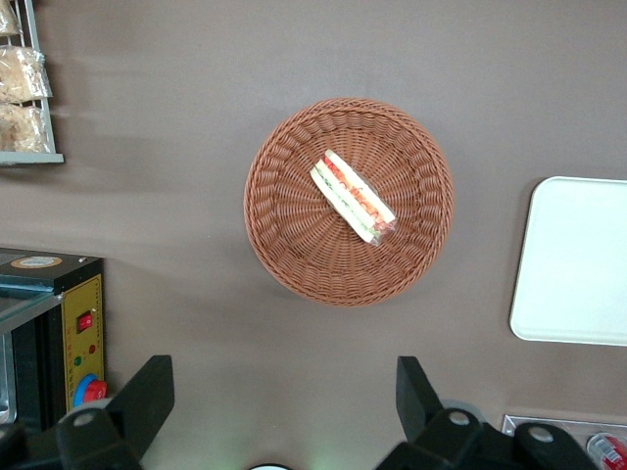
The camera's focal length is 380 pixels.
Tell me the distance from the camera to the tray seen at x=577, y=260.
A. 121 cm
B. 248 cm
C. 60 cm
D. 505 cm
C
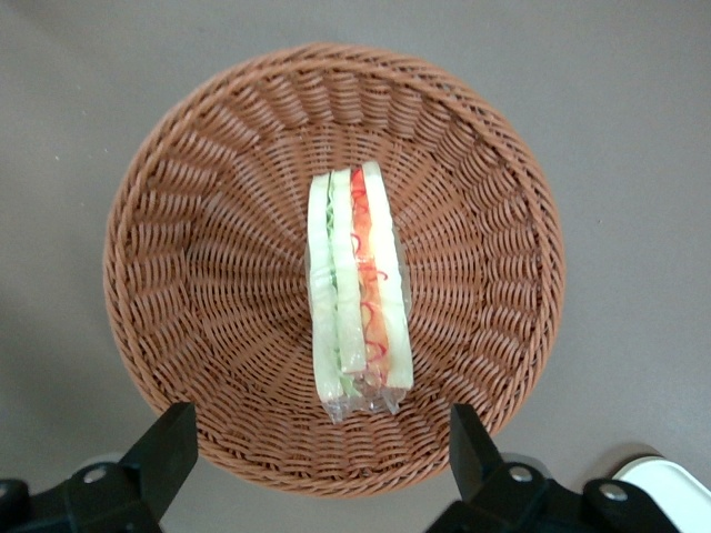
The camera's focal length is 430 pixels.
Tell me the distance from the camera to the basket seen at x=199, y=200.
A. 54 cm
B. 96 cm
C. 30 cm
C
